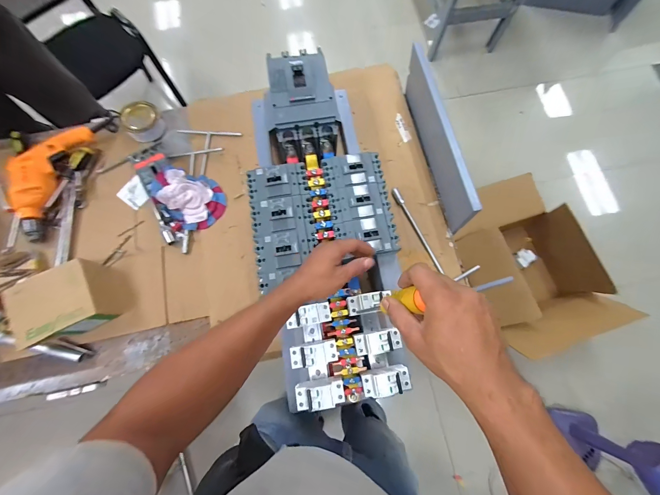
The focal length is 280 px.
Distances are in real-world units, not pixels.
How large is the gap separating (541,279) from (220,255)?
56.74 inches

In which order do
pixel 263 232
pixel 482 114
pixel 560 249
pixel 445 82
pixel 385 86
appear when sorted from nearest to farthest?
pixel 263 232
pixel 385 86
pixel 560 249
pixel 482 114
pixel 445 82

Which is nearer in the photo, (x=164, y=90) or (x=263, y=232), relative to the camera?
(x=263, y=232)

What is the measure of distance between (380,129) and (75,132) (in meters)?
0.828

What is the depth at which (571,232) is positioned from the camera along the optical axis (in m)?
1.199

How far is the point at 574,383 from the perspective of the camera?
1.223 meters

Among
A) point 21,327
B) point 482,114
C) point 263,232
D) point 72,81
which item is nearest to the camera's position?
point 263,232

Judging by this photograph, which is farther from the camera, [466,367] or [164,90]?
[164,90]

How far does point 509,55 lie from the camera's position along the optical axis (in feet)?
6.937

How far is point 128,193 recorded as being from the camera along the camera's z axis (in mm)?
761

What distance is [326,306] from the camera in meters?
0.537

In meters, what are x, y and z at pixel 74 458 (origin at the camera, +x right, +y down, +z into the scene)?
(-0.212, 0.175, 0.232)

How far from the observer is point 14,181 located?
0.703m

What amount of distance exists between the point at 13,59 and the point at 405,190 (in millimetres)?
1161

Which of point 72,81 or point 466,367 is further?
point 72,81

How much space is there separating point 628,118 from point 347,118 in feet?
6.652

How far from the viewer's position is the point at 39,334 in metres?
0.608

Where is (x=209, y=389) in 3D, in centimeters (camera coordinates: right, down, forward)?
(-14.1, 16.7, 33.0)

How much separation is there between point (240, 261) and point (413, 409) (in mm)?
900

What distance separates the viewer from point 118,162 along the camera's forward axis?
808 millimetres

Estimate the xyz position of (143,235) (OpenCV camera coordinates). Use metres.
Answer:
(-0.487, -0.030, 0.731)

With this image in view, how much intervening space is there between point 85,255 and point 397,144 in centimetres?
89.4

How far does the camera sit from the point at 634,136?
1.705 m
